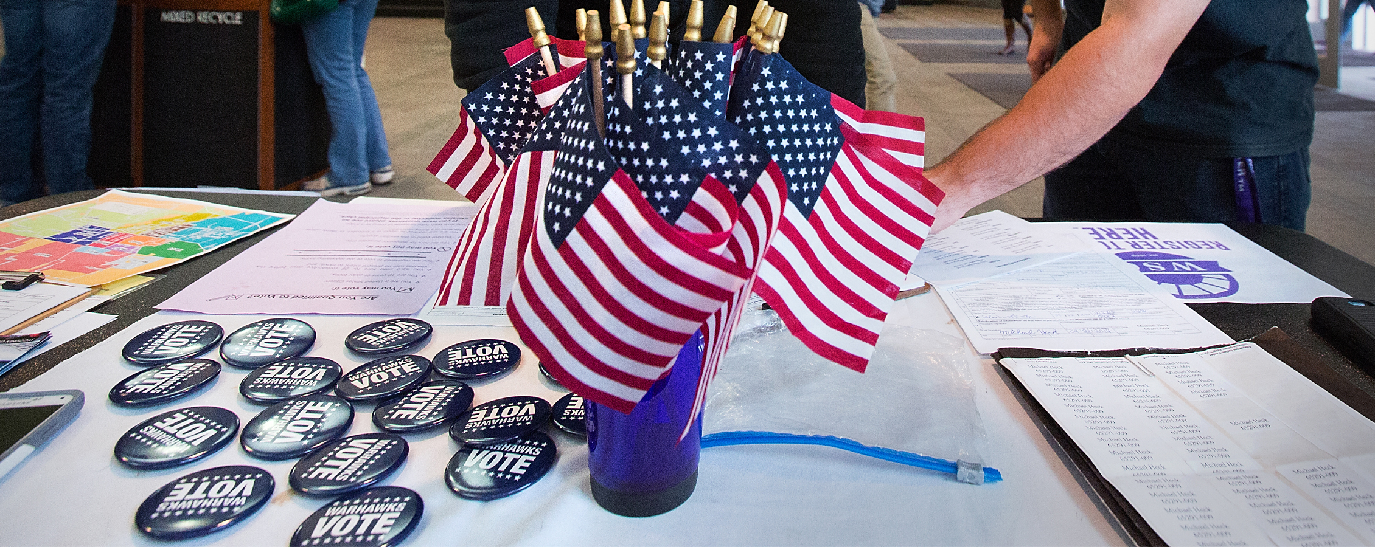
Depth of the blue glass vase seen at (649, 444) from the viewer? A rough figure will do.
17 inches.
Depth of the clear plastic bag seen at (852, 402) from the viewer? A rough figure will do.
21 inches.
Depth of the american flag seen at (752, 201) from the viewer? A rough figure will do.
16 inches.
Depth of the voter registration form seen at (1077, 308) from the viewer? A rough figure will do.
27 inches.
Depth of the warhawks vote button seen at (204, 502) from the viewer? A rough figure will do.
18 inches.
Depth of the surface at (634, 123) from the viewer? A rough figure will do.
16 inches.
